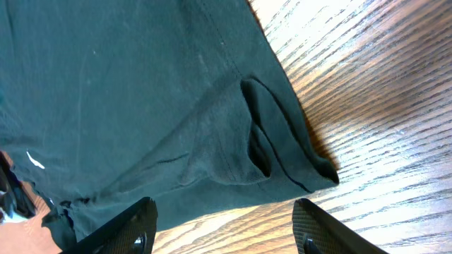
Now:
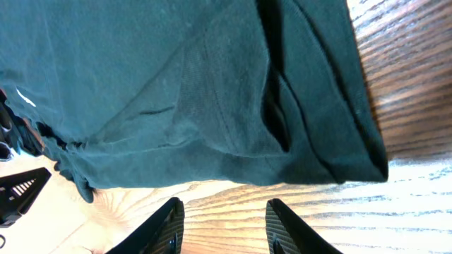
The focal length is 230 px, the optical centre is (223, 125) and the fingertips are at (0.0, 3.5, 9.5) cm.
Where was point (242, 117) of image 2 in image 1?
[237, 156]
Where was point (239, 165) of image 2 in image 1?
[240, 192]
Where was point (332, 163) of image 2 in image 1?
[299, 180]
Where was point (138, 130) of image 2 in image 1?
[155, 176]
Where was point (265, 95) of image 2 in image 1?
[250, 141]
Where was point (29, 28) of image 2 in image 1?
[58, 102]
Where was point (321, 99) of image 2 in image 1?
[284, 140]
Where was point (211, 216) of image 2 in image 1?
[215, 252]
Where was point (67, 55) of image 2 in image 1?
[91, 122]
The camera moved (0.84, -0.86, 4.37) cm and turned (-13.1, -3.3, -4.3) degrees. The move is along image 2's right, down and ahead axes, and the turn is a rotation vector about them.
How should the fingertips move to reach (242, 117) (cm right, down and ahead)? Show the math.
Same point in image 1: (237, 156)
Lens distortion: small
With the camera's turn undone = (237, 156) rotated by (13.1, 3.3, 4.3) degrees = (250, 105)
Disparity in y = 105 − 117 = -12 px
Pixels from centre = 105 − 125 = -20 px
Depth = (focal length × move down − pixels from centre × move ahead) ÷ disparity = (230 × (-0.86) − (-20) × 4.37) ÷ (-12) = (-197.8 − (-87.4)) ÷ (-12) = -110.4 ÷ (-12) = 9.2 cm
Right of the camera = (x − centre x) × depth ÷ focal length = (242 − 223) × 9.2 ÷ 230 = 0.8 cm
Down from the camera = (y − centre y) × depth ÷ focal length = (117 − 125) × 9.2 ÷ 230 = -0.3 cm
Offset = (right, down, depth) − fingertips = (0.8, -0.3, 9.2) − (0.0, 3.5, 9.5) = (0.8, -3.8, -0.3) cm
Between the fingers? no
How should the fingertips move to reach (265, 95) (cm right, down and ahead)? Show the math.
Same point in image 1: (250, 141)
Lens distortion: small
With the camera's turn undone = (250, 141) rotated by (13.1, 3.3, 4.3) degrees = (265, 91)
Disparity in y = 91 − 95 = -4 px, too small to triangulate
Depth ≈ 8.8 cm
Right of the camera = (x − centre x) × depth ÷ focal length = (265 − 223) × 8.8 ÷ 230 = 1.6 cm
Down from the camera = (y − centre y) × depth ÷ focal length = (95 − 125) × 8.8 ÷ 230 = -1.1 cm
Offset = (right, down, depth) − fingertips = (1.6, -1.1, 8.8) − (0.0, 3.5, 9.5) = (1.6, -4.6, -0.7) cm
Between the fingers? no
